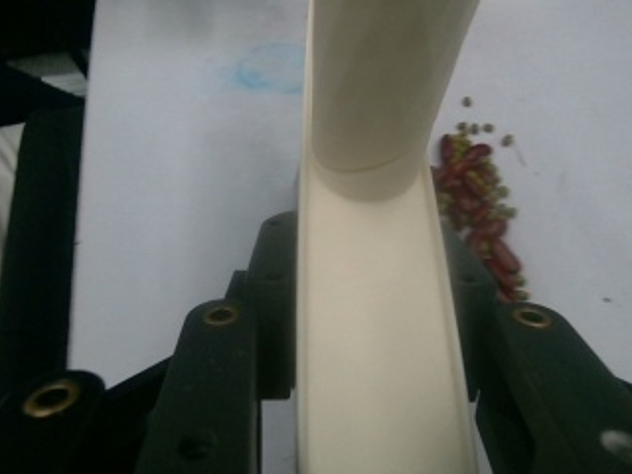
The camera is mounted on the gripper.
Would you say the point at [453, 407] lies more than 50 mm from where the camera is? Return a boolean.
True
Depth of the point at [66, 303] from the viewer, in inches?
8.0 in.
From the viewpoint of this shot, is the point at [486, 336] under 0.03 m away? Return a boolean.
False
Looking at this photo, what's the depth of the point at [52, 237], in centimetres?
21.8 cm.
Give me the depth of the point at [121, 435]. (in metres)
0.063 m.
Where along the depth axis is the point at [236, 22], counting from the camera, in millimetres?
266 mm.
